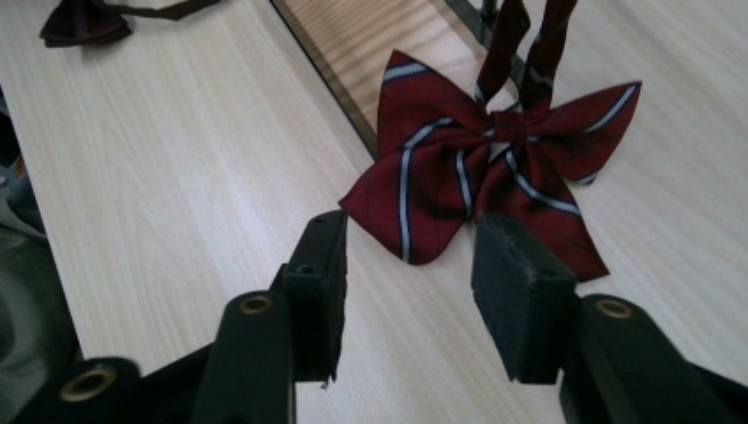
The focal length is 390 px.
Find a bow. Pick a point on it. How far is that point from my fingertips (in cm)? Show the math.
Where the fingertips would meet: pixel (403, 234), depth ≈ 11.2 cm
Bow: pixel (443, 175), depth ≈ 20.7 cm
Forward = object depth - fingertip depth = 20.7 - 11.2 = 9.5 cm
Right of the fingertips ≈ 2.9 cm
Down from the fingertips ≈ -2.6 cm
Straight-line distance = √(forward² + right² + down²) = √(9.5² + 2.9² + (-2.6)²) = 10.3 cm
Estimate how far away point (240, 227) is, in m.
0.251
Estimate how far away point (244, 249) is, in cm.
24.8
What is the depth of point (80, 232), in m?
0.271
